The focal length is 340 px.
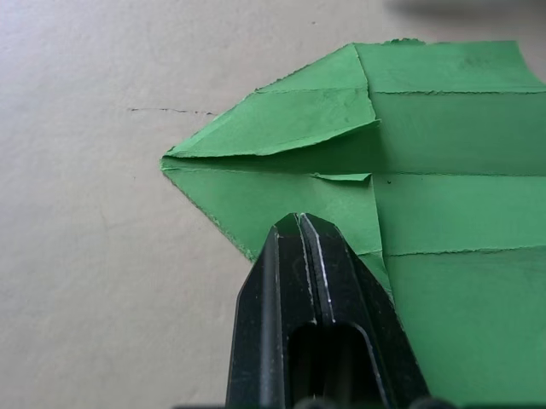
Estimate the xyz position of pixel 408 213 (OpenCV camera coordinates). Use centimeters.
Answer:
(4.3, 0.3, 10.6)

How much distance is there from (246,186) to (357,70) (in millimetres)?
68

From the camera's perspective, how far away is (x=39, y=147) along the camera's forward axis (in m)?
0.114

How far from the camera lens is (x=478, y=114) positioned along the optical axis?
12.4cm

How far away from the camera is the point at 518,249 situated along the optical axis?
10.1cm

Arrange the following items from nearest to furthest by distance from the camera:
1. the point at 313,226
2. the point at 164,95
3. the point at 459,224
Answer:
the point at 313,226 → the point at 459,224 → the point at 164,95

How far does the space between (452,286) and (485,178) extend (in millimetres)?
43

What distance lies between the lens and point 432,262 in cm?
9.8

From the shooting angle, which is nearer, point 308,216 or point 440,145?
point 308,216

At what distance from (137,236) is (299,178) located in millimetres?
54

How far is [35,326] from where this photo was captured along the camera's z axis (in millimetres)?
90

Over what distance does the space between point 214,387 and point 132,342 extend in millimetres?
25

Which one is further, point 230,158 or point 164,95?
point 164,95

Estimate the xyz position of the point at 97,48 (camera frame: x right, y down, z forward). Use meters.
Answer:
(-0.073, -0.064, 0.138)

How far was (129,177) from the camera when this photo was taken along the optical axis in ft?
0.370

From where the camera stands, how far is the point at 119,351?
89mm

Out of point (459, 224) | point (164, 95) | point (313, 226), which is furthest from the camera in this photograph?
point (164, 95)

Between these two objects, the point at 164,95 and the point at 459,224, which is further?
the point at 164,95

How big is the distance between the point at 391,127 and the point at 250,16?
8.8cm

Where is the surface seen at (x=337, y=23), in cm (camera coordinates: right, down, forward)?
(3.0, -8.6, 15.9)

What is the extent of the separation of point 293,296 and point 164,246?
0.056 meters

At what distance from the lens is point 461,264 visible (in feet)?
0.322

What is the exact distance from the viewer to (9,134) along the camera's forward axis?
116 mm
